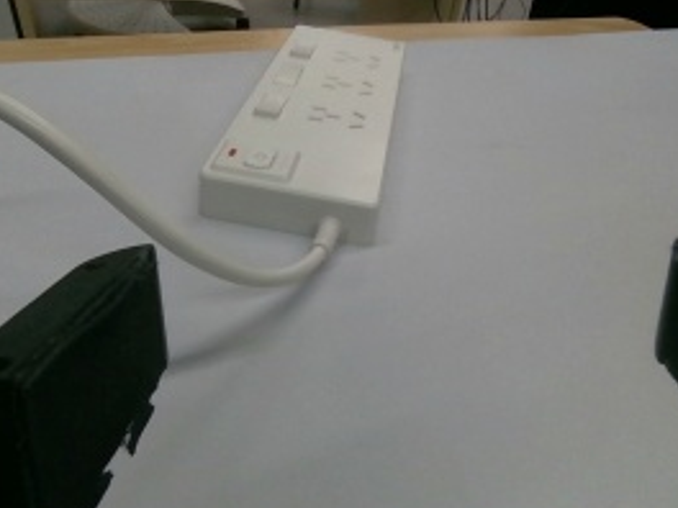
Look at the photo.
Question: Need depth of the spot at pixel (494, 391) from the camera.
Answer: 0.218 metres.

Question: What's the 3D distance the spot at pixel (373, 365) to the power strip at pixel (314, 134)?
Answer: 0.134 metres.

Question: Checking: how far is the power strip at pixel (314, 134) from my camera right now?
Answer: 0.297 metres.

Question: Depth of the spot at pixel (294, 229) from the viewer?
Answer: 0.272 metres.

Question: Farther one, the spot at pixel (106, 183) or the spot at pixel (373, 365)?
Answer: The spot at pixel (373, 365).

